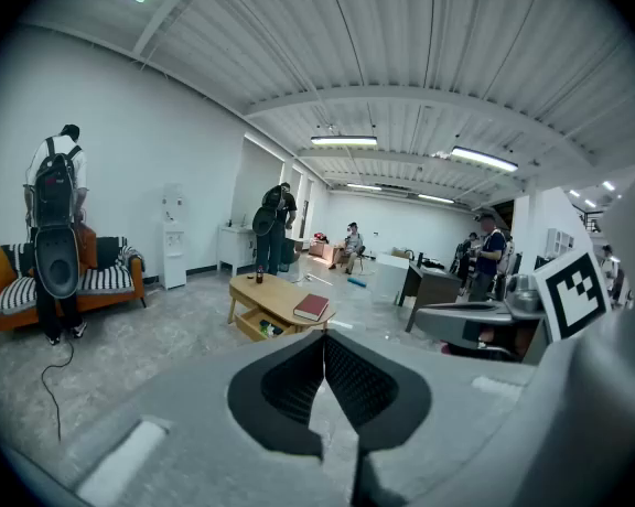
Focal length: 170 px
How far is the surface at (x=221, y=321) away from the surface at (x=207, y=225), in feet?
=> 5.7
distance camera the surface at (x=221, y=321)
Give it in feet.
=> 4.9
Can you tell if the surface at (x=327, y=114) is closer to the camera than the surface at (x=411, y=158)? (Y/N)
=> Y.
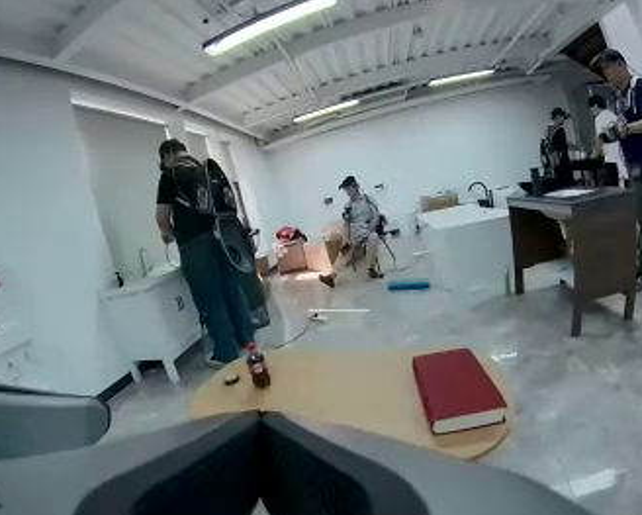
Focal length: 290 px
How far is the surface at (x=441, y=157) away from the surface at (x=141, y=214), in feet?
=> 16.0
distance camera the surface at (x=406, y=326)
Give it in feet.
=> 7.3
Can you tell if the surface at (x=441, y=157) is closer to the camera than the surface at (x=513, y=337)? (Y/N)
=> N.
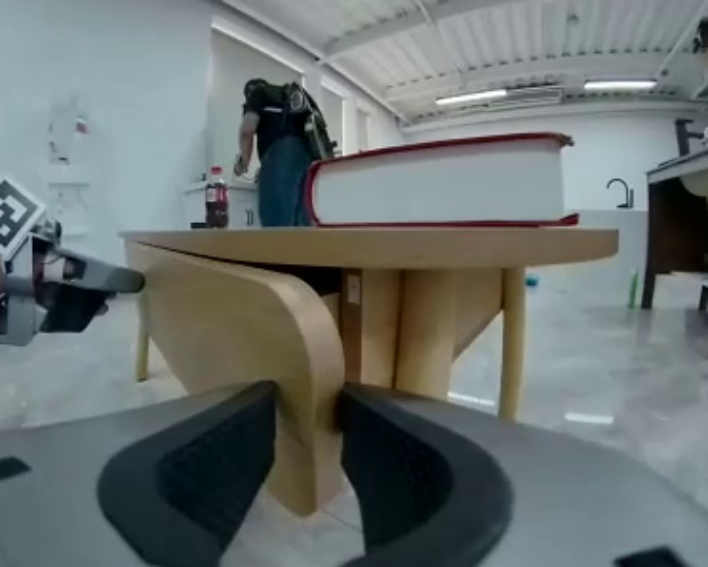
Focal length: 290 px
How far is the surface at (x=77, y=52) away from the surface at (x=366, y=193), in feet?
=> 8.5
distance camera the surface at (x=452, y=71)
Give it in feet.
=> 13.0
Can you tell if the surface at (x=436, y=58) is closer to the camera than the surface at (x=366, y=193)? (Y/N)
=> N.
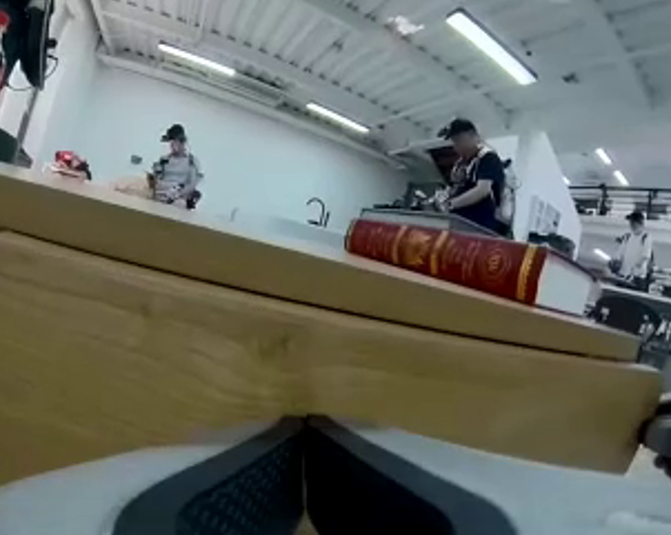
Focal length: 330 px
How far is the surface at (x=296, y=54) away from the surface at (x=94, y=7), in feet?
=> 9.6
distance camera the surface at (x=469, y=103)
Give it in feet.
=> 13.9
Can you tell if the surface at (x=94, y=7) is closer to the camera than the surface at (x=298, y=229)? (Y/N)
=> N.
